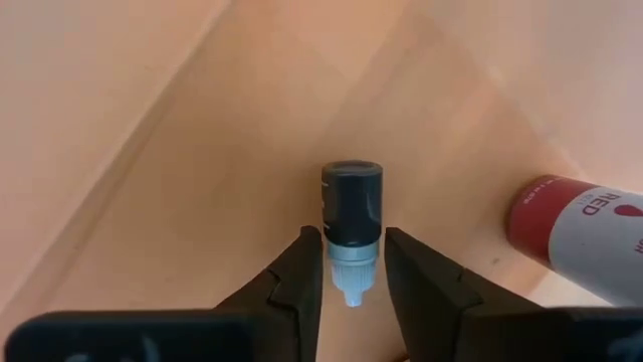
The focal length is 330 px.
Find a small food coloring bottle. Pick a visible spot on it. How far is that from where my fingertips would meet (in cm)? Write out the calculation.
Where the fingertips would meet: pixel (354, 239), depth ≈ 10.9 cm
Small food coloring bottle: pixel (352, 233), depth ≈ 9.5 cm
Ahead = object depth − fingertip depth = 9.5 − 10.9 = -1.4 cm
Right of the fingertips ≈ -0.2 cm
Down from the fingertips ≈ -0.4 cm
Total distance = √(ahead² + right² + down²) = √((-1.4)² + (-0.2)² + (-0.4)²) = 1.5 cm
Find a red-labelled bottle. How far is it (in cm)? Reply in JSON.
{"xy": [583, 230], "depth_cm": 10.3}
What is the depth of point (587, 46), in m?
0.119
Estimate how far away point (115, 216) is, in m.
0.097
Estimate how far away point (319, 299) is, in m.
0.092
